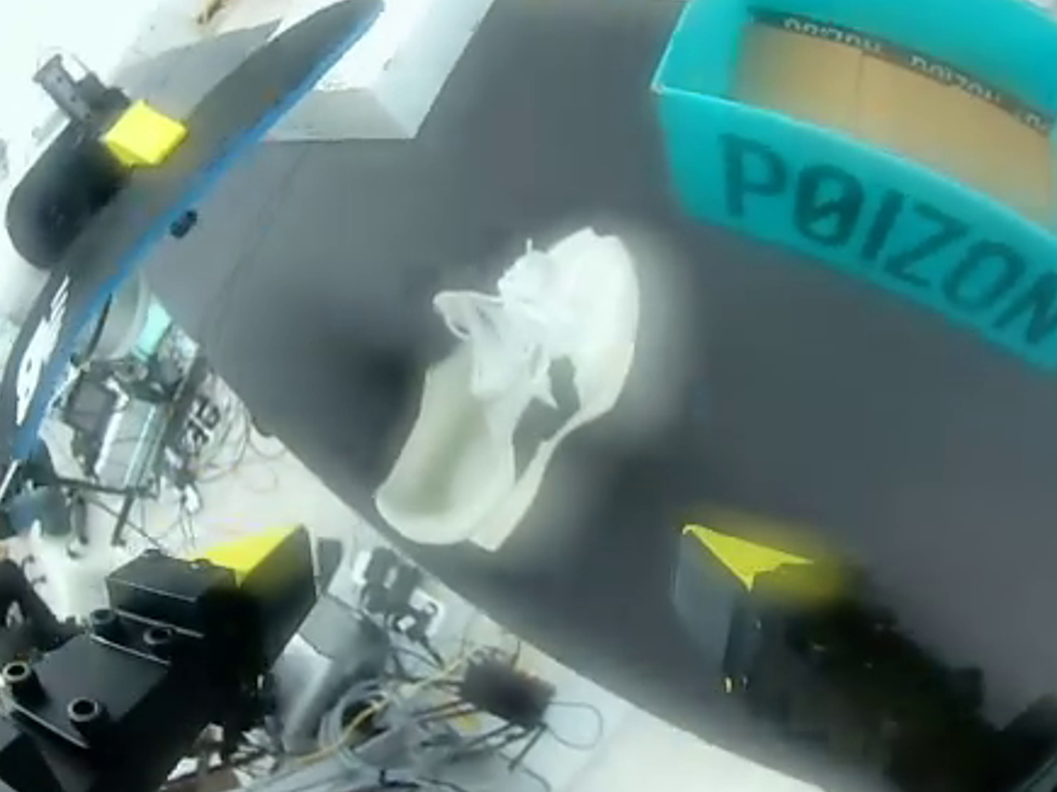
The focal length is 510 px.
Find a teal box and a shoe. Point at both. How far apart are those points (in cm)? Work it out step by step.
Teal box: at (778, 178), depth ≈ 31.2 cm
Shoe: at (543, 355), depth ≈ 36.4 cm
Offset in the image plane ≈ 21.0 cm
Depth offset = 36.4 - 31.2 = 5.2 cm
Distance = sqrt(offset in the image plane^2 + depth offset^2) = sqrt(21.0^2 + 5.2^2) = 21.6 cm
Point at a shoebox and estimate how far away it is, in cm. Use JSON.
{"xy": [380, 88], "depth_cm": 53.5}
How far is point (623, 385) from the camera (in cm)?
41.4
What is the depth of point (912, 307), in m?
0.325
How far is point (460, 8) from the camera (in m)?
0.594
